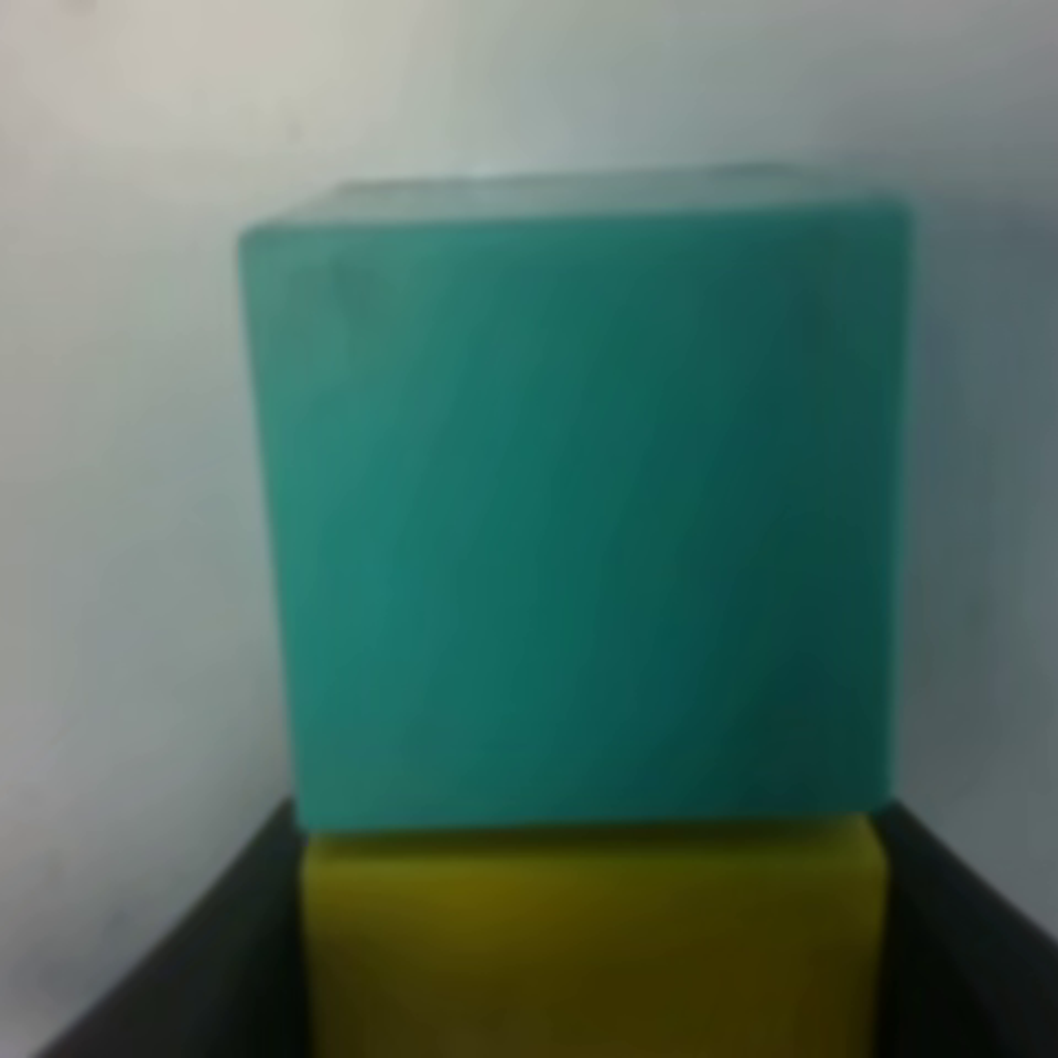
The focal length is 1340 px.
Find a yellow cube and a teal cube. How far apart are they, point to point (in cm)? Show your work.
Yellow cube: pixel (594, 937), depth ~ 10.3 cm
Teal cube: pixel (576, 497), depth ~ 9.3 cm
Difference across the image ~ 3.3 cm
Depth difference = 10.3 - 9.3 = 1.0 cm
Distance = sqrt(difference across the image**2 + depth difference**2) = sqrt(3.3**2 + 1.0**2) = 3.4 cm
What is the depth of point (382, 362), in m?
0.09
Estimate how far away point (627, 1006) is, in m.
0.10
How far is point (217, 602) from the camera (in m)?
0.13
